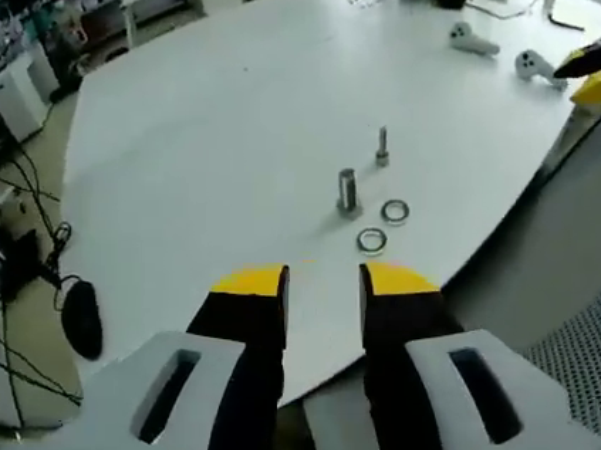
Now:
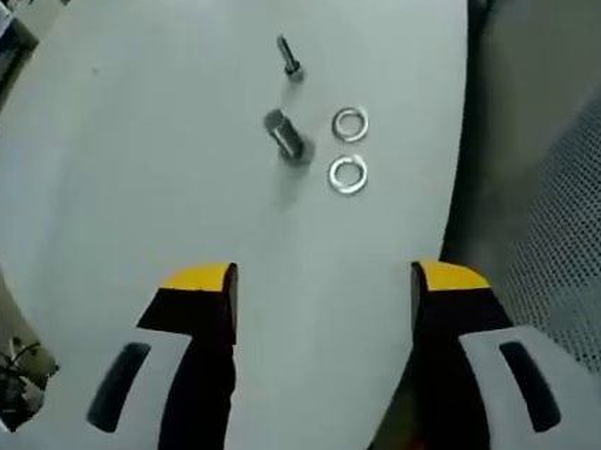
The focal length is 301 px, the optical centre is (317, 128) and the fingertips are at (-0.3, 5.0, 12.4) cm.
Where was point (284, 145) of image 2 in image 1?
[344, 196]
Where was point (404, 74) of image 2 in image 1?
[454, 200]
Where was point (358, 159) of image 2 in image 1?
[386, 236]
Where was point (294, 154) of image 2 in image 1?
[347, 207]
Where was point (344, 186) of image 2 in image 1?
[366, 248]
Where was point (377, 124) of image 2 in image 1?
[414, 222]
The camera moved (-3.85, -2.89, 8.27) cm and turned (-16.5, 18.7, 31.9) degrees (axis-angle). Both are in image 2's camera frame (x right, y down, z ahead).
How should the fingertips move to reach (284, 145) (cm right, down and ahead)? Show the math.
Same point in image 1: (344, 196)
Lens distortion: small
Corrected for the turn = (344, 196) rotated by (16.5, -18.7, -31.9) degrees = (257, 115)
Shift in y = 115 - 145 = -30 px
Pixels from centre = 115 - 128 = -13 px
Depth = (focal length × move down - pixels from centre × move ahead) / shift = (301 × (-2.89) - (-13) × 8.27) / (-30) = (-869.89 - (-107.51)) / (-30) = -762.38 / (-30) = 25.4 cm
Right of the camera = (x - centre x) × depth / focal length = (284 - 317) × 25.4 / 301 = -2.8 cm
Down from the camera = (y - centre y) × depth / focal length = (145 - 128) × 25.4 / 301 = 1.4 cm
Offset = (right, down, depth) - fingertips = (-2.8, 1.4, 25.4) - (-0.3, 5.0, 12.4) = (-2.5, -3.6, 13.0) cm
Would closing now pinch that exact spot? no
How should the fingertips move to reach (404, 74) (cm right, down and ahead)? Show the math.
Same point in image 1: (454, 200)
Lens distortion: too large to triangulate
Depth by eye ≈ 30.3 cm
Right of the camera ≈ 9.1 cm
Down from the camera ≈ -5.7 cm
Offset = (right, down, depth) - fingertips = (9.1, -5.7, 30.3) - (-0.3, 5.0, 12.4) = (9.4, -10.7, 17.9) cm
Would closing now pinch that exact spot? no
